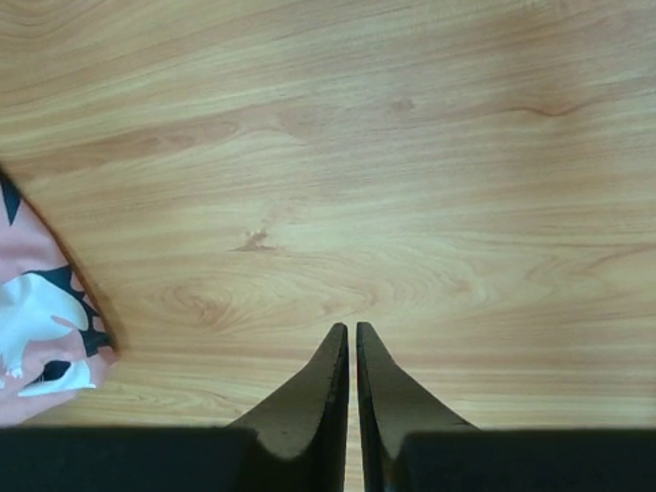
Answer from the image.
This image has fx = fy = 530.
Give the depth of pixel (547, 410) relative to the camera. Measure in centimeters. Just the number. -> 26.5
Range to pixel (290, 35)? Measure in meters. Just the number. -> 0.222
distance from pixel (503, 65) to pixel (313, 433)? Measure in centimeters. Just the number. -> 16.8
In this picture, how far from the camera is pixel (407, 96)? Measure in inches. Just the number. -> 8.5
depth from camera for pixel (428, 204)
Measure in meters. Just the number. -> 0.235
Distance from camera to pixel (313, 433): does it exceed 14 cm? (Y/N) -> N
